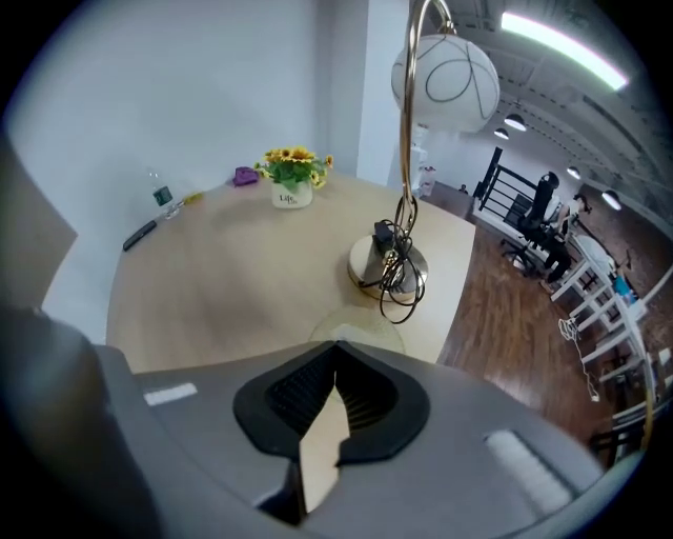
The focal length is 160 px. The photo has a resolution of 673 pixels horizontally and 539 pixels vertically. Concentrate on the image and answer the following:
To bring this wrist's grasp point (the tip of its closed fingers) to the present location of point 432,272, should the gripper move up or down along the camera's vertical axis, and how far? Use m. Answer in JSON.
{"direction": "up", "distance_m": 0.041}

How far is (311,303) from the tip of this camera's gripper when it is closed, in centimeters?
14.4

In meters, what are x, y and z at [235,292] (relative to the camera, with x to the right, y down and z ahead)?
(-0.183, 0.046, 0.252)

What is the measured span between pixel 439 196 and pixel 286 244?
3428 mm

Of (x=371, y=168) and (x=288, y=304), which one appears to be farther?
(x=371, y=168)

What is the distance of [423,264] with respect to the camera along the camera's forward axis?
0.26 meters

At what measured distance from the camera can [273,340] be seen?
20.4 centimetres

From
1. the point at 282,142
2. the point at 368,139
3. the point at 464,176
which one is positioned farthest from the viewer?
the point at 464,176

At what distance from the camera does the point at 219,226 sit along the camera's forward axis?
0.39 meters

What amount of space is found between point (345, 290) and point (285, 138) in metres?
0.95

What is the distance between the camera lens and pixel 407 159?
0.388ft

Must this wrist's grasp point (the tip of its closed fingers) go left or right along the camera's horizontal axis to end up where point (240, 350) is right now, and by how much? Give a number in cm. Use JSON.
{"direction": "left", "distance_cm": 13.2}

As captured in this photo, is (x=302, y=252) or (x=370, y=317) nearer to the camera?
(x=370, y=317)

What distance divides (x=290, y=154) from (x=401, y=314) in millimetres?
423

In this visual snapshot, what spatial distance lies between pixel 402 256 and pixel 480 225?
114.52 inches

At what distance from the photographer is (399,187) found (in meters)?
1.50

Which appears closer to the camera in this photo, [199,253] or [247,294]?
[247,294]

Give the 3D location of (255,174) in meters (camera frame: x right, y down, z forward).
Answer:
(-0.387, -0.429, 0.631)

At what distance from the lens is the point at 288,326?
0.718 ft

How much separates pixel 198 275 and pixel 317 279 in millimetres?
259

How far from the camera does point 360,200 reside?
498 millimetres

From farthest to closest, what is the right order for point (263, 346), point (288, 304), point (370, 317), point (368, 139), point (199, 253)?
point (368, 139)
point (199, 253)
point (288, 304)
point (263, 346)
point (370, 317)

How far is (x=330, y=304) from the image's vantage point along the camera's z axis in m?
0.25

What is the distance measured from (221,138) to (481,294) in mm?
2177

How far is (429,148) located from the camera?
3.32m

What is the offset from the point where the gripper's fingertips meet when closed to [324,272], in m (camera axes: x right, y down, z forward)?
(-0.018, -0.042, 0.184)

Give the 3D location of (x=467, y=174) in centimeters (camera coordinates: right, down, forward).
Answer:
(352.3, -250.1, 323.5)
